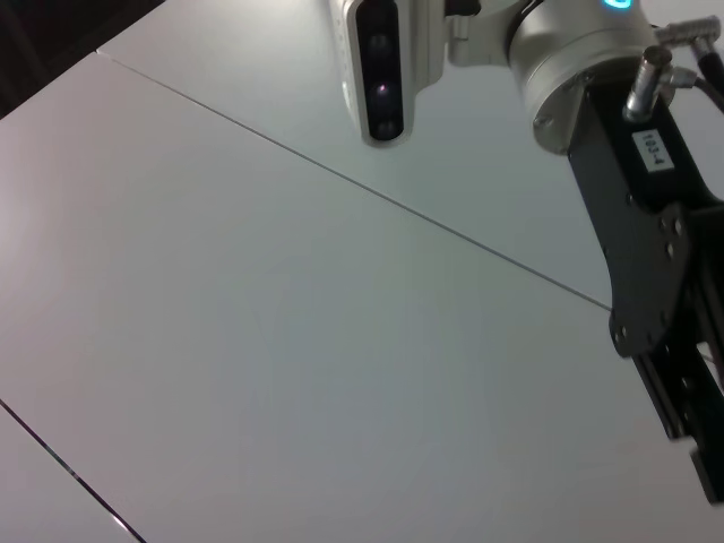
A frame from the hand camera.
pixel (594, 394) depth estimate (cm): 55.1
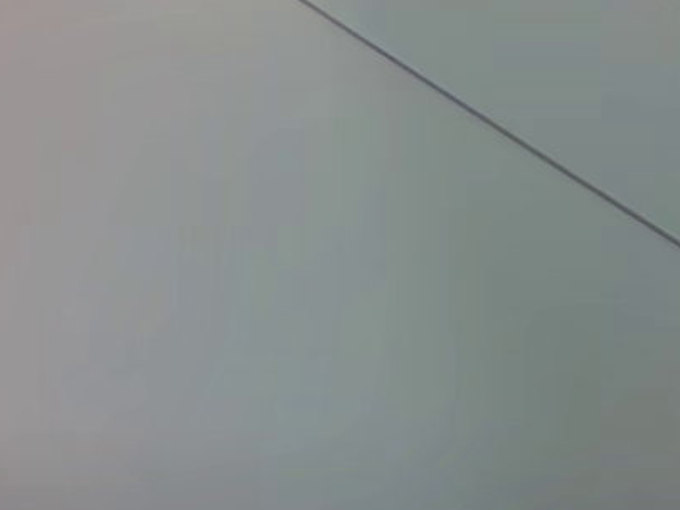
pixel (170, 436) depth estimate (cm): 56.5
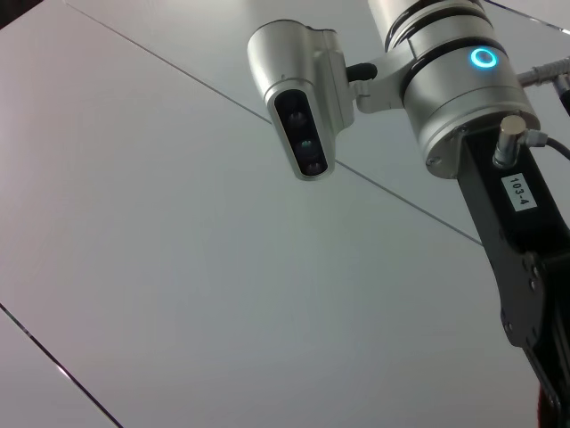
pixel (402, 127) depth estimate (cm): 70.6
